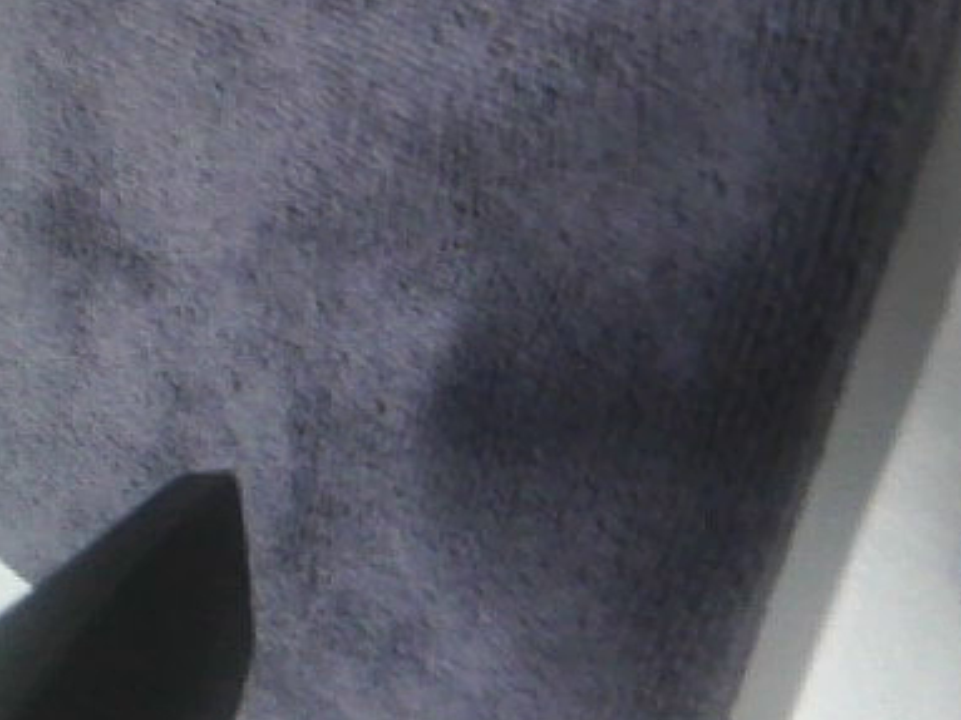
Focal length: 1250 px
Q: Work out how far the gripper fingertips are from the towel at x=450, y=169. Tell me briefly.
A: Close to 0.043 m.
